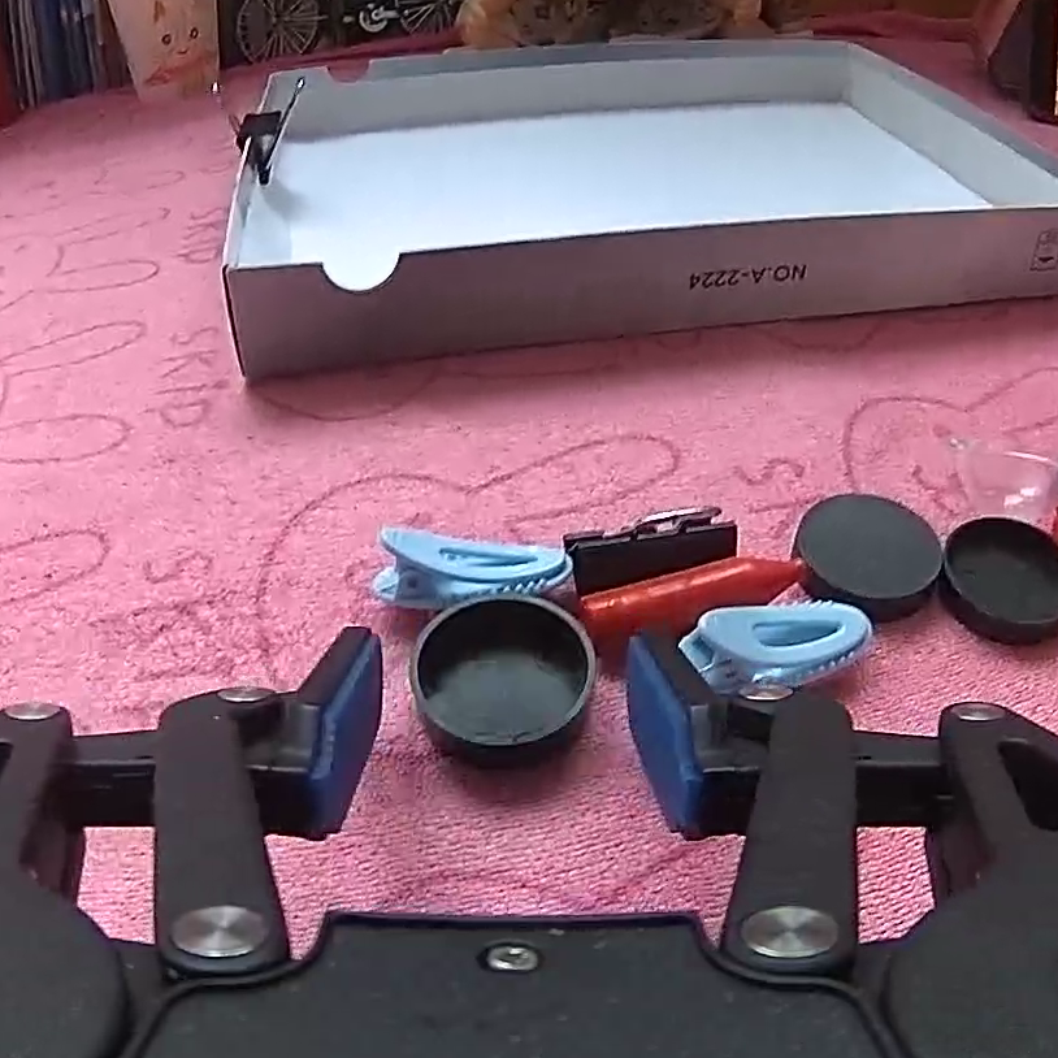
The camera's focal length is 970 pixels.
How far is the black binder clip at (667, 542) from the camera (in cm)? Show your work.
Physical span ~ 3.5 cm
Opposite edges: (572, 566), (736, 526)
Apparent span = sqrt((736 - 572)**2 + (566 - 526)**2) = 169 px
Depth = focal length * physical span / apparent span = 970 * 3.5 / 169 = 20.1 cm
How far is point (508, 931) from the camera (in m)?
0.061
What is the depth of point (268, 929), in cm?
6.0
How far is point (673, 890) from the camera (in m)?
0.147
